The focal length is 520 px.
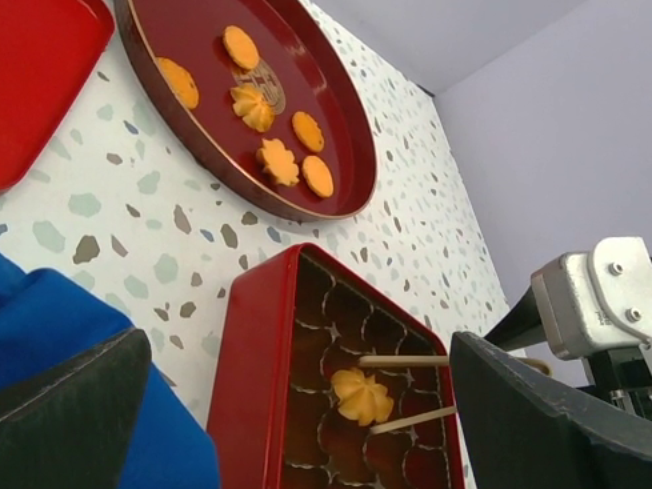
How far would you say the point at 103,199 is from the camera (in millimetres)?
298

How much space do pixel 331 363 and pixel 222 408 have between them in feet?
0.250

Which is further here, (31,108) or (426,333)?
(426,333)

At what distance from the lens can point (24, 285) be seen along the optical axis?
0.614ft

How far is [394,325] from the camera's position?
40.0 cm

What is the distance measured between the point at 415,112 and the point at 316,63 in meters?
0.289

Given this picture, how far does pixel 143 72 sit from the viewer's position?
357 mm

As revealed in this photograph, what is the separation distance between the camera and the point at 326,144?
1.778 feet

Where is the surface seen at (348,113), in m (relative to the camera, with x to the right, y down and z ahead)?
(0.025, -0.147, 0.591)

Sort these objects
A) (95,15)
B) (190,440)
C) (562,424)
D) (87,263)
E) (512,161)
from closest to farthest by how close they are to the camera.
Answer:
1. (562,424)
2. (190,440)
3. (87,263)
4. (95,15)
5. (512,161)

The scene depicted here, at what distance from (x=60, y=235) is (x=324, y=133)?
33.3cm

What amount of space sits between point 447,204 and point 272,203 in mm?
431

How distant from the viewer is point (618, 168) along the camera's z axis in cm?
78.0

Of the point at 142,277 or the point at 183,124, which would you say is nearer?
the point at 142,277

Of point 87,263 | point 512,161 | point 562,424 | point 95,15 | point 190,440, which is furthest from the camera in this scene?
point 512,161

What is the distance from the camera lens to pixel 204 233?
13.84 inches

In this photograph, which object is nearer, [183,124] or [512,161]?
[183,124]

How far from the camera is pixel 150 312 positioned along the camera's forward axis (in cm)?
29.2

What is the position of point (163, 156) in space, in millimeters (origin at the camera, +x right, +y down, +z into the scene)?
(-110, -59, 351)

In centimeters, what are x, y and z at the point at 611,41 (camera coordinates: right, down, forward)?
(45.0, -32.0, 81.9)

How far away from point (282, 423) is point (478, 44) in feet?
2.691

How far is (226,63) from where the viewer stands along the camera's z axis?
453 millimetres

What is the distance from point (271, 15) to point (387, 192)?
233 mm
